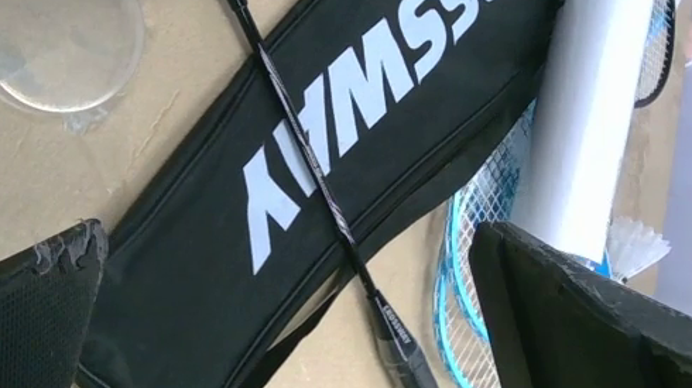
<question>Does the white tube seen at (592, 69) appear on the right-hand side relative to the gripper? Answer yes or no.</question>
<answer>Yes</answer>
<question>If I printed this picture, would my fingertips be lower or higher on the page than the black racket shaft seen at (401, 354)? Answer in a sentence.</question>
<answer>In the picture, the fingertips appear higher than the black racket shaft seen at (401, 354).</answer>
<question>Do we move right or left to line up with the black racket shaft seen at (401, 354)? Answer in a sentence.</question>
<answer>To grasp the black racket shaft seen at (401, 354), the jaws have to slide right.</answer>
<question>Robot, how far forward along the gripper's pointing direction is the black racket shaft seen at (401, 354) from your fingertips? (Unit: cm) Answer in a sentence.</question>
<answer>The remaining forward travel before the fingers are even with the black racket shaft seen at (401, 354) is 7.0 centimeters.</answer>
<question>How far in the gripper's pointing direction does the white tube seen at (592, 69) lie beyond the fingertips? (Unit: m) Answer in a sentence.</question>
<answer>The along-axis distance from the fingertips to the white tube seen at (592, 69) works out to 0.245 meters.</answer>
